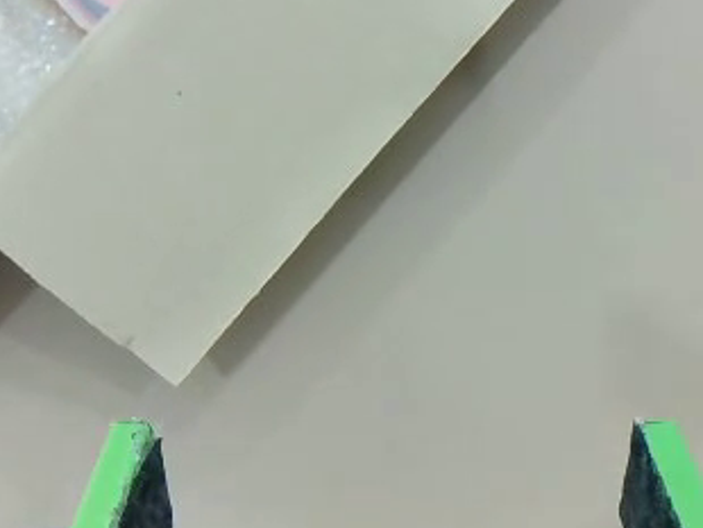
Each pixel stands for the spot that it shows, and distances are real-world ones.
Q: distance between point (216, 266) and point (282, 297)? Best guess: 4.9cm.
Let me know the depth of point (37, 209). Roughly 33.6cm.
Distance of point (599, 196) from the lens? The camera is 38.4cm from point (599, 196).
